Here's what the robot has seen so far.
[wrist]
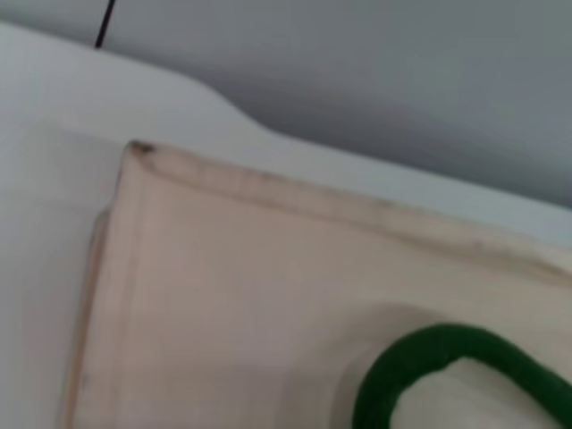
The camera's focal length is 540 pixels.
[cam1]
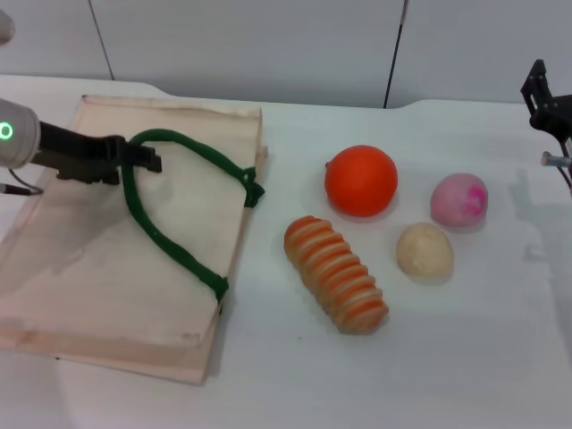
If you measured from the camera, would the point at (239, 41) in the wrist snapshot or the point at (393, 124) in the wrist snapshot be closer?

the point at (239, 41) in the wrist snapshot

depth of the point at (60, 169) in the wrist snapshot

roughly 25.0 cm

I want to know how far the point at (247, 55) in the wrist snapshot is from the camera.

roughly 32.0 cm

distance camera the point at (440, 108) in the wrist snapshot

roughly 35.7 cm

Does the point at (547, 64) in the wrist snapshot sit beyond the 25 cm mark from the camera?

yes

